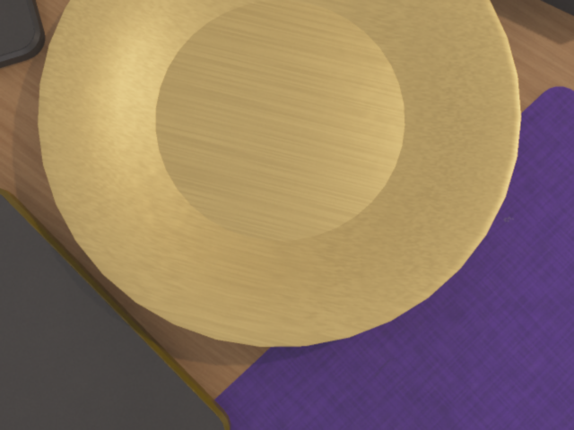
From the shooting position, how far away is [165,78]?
8.96 inches

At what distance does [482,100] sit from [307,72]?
3.11 inches

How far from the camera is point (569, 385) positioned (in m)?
0.213

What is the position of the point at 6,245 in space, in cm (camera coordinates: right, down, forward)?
(-12.2, 1.3, 21.3)

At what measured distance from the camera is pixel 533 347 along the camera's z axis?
21.5 cm

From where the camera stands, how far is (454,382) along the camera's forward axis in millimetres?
213

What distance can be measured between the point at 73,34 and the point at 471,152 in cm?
17.8

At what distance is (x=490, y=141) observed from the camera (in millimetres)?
206

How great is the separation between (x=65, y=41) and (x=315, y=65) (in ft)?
0.361

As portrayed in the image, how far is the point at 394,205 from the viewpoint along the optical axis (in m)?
0.216

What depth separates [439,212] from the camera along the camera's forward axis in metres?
0.207

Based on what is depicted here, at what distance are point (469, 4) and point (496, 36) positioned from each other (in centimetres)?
1.9

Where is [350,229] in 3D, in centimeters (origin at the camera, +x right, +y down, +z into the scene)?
(2.8, 0.7, 21.7)

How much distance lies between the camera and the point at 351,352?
215 millimetres

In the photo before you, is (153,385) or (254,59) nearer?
(153,385)

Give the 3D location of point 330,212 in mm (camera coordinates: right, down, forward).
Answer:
(20, -1, 219)

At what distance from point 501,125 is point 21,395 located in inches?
9.09

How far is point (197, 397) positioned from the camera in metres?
0.205

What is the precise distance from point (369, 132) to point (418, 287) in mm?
74
